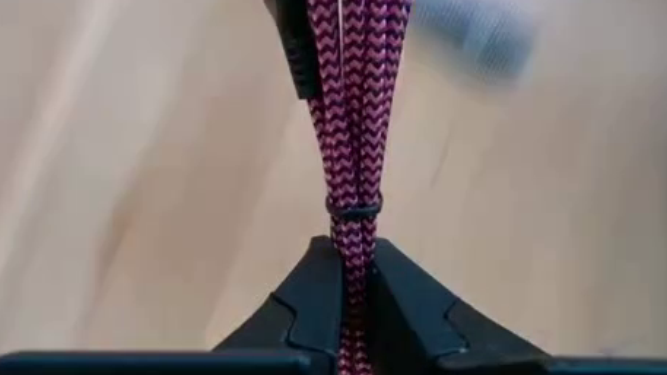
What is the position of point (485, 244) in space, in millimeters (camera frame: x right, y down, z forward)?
(71, 27, 228)

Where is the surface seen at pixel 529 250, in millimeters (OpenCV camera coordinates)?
(94, 30, 234)

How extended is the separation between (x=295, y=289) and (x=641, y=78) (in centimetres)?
24.0

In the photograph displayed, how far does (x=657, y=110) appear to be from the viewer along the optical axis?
246 mm

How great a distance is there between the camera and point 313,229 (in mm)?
206

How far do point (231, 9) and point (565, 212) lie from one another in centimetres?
18.3

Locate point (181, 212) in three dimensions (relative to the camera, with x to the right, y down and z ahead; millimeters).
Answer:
(-63, 10, 191)

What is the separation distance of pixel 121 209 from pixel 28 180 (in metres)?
0.037

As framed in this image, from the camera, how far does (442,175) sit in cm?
22.0

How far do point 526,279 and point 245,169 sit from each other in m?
0.145

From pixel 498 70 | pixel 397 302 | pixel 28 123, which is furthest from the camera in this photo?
pixel 498 70

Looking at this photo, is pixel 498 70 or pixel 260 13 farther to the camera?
pixel 498 70

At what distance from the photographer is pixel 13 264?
177mm

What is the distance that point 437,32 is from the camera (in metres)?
0.213

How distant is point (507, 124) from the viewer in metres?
0.226

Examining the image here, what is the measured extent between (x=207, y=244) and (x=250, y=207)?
0.023 m

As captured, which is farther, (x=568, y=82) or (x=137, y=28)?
(x=568, y=82)

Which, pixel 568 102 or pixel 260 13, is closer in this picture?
pixel 260 13

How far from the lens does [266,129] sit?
197 mm

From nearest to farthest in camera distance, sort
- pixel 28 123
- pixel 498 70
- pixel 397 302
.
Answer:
pixel 397 302 → pixel 28 123 → pixel 498 70

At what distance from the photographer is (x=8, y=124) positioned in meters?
0.172

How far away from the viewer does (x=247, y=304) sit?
0.201 metres

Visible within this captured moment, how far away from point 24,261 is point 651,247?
29.4 centimetres
